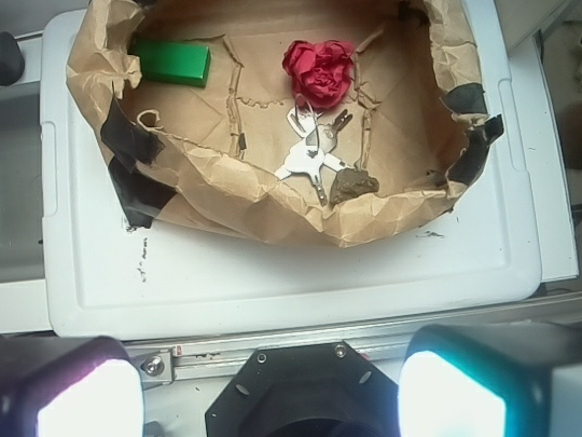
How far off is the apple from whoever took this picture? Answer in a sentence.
This photo doesn't show any apple.
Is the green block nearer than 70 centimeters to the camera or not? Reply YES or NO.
YES
